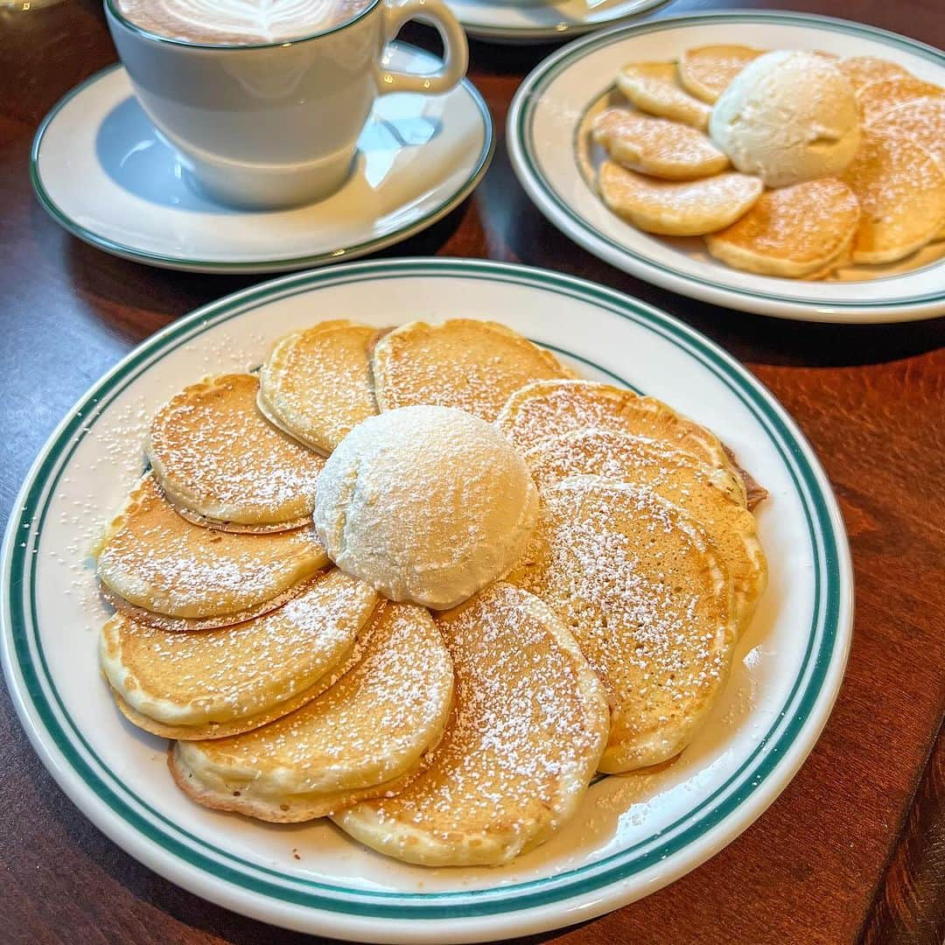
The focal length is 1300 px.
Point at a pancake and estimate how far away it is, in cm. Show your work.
Position in the image: (635, 610)
Edge pixels: (587, 476), (686, 743)
Size in pixels = √((686 - 587)² + (743 - 476)²) = 285 px
Real size ≈ 7.3 cm
Distance = focal length · real size / size in pixels = 1300 · 7.3 / 285 = 33.3 cm
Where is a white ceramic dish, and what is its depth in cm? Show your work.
Position in the image: (209, 235)
Edge pixels: (38, 190), (485, 171)
Size in pixels = √((485 - 38)² + (190 - 171)²) = 447 px
Real size ≈ 16.5 cm
Distance = focal length · real size / size in pixels = 1300 · 16.5 / 447 = 48.0 cm
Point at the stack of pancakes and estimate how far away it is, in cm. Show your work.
Position in the image: (404, 669)
Edge pixels: (111, 617), (764, 584)
Size in pixels = √((764 - 111)² + (617 - 584)²) = 654 px
Real size ≈ 16.6 cm
Distance = focal length · real size / size in pixels = 1300 · 16.6 / 654 = 33.0 cm
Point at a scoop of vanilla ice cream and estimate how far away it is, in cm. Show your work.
Position in the image: (424, 505)
Edge pixels: (317, 499), (535, 510)
Size in pixels = √((535 - 317)² + (510 - 499)²) = 218 px
Real size ≈ 5.7 cm
Distance = focal length · real size / size in pixels = 1300 · 5.7 / 218 = 34.0 cm
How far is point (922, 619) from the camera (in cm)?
36.0
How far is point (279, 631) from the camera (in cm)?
32.6
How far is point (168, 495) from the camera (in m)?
0.361
